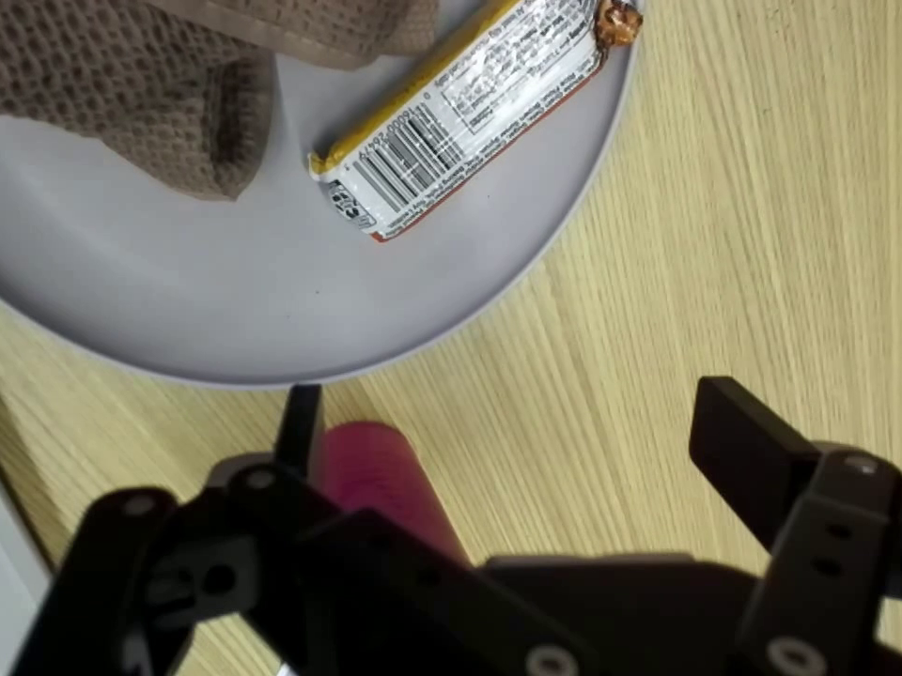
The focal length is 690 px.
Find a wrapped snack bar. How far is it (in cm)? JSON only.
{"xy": [468, 113], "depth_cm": 23.2}
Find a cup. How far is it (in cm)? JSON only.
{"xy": [383, 479], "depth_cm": 29.0}
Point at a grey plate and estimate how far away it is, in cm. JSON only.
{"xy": [335, 310], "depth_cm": 29.1}
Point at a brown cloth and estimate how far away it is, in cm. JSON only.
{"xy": [167, 102], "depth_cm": 21.2}
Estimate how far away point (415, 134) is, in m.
0.23
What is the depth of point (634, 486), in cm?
38.2
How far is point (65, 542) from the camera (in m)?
0.33
